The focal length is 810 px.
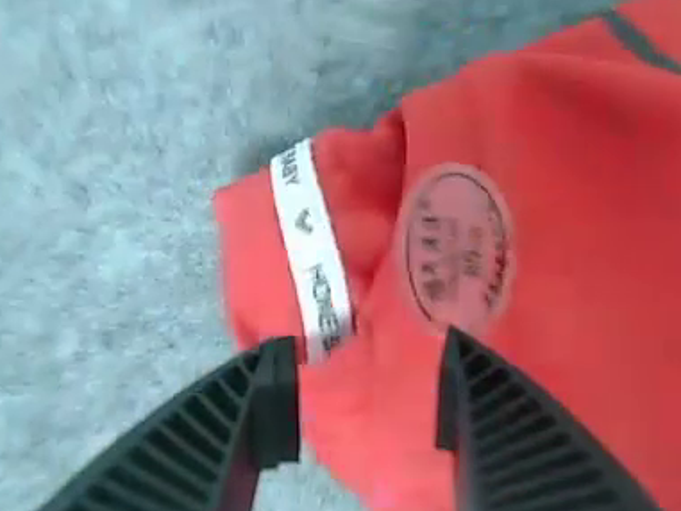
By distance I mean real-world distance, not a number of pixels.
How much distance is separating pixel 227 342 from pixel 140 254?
0.032m

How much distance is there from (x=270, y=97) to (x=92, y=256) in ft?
0.205

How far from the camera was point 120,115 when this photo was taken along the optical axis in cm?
20.9

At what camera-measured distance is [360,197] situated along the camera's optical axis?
0.627ft

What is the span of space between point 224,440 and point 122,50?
0.132 meters

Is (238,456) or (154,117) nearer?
(238,456)

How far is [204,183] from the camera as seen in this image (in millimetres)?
207

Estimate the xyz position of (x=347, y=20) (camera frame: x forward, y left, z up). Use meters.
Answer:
(0.202, -0.002, 0.059)

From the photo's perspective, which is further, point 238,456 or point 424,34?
point 424,34

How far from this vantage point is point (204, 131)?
0.678ft

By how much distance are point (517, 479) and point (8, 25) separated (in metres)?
0.179

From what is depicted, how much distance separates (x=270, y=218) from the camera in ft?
0.631

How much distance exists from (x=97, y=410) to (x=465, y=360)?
0.403 feet

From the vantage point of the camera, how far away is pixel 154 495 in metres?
0.096

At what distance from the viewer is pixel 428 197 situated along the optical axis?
0.189 meters

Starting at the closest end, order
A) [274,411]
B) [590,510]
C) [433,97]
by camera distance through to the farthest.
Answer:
1. [590,510]
2. [274,411]
3. [433,97]

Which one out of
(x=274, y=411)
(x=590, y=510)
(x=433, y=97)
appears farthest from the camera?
(x=433, y=97)

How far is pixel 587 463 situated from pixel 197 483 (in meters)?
0.047

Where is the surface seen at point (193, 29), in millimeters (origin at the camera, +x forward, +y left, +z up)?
(206, 38, 58)

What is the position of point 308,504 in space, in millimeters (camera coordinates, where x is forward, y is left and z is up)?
(208, 8, -63)

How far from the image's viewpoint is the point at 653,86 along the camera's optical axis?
0.182 m

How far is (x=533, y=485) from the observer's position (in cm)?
9.5
